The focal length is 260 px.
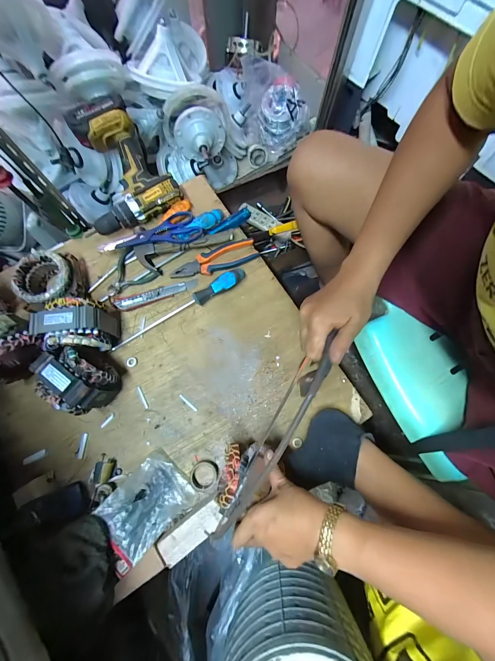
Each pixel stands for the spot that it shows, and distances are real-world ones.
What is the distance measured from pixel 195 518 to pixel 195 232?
0.52m

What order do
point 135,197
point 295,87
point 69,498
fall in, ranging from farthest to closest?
point 295,87 → point 135,197 → point 69,498

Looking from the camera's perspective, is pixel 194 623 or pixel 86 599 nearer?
pixel 86 599

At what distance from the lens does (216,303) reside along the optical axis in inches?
21.08

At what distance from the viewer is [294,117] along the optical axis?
0.77 meters

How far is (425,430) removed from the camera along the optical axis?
41.2 centimetres

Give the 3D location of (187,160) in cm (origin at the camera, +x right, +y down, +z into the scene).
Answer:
(-16.0, -44.9, 69.0)

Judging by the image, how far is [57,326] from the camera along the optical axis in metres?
0.42

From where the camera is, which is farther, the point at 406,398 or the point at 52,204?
the point at 52,204

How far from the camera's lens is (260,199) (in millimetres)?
837

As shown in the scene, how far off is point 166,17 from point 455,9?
56.2cm

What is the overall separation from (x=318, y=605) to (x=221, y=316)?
1.863 ft

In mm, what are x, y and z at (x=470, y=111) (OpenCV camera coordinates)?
(203, -200, 238)

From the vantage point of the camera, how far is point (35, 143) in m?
0.56

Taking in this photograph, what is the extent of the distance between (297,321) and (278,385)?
0.14 metres

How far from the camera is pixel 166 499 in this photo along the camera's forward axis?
16.90 inches

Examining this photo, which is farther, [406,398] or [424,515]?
[406,398]

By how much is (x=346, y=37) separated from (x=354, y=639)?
1218mm

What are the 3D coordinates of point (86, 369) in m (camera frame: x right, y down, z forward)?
(-0.252, 0.060, 0.408)

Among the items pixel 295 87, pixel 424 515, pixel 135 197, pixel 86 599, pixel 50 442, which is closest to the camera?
pixel 424 515

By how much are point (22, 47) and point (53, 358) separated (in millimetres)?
575

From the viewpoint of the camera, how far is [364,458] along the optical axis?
0.38 m

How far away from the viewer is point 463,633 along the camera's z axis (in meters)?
0.19
